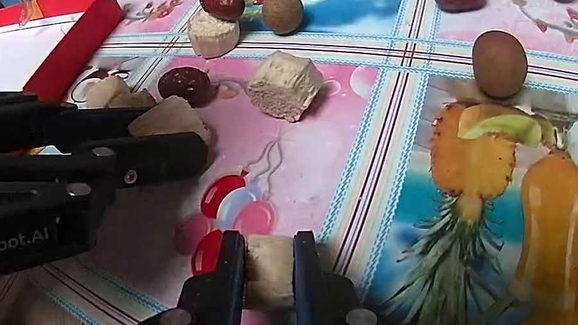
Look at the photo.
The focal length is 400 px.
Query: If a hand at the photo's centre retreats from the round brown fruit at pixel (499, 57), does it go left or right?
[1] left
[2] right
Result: [1]
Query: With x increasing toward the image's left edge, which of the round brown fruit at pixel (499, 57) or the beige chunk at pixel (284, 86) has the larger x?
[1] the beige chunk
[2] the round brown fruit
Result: [1]
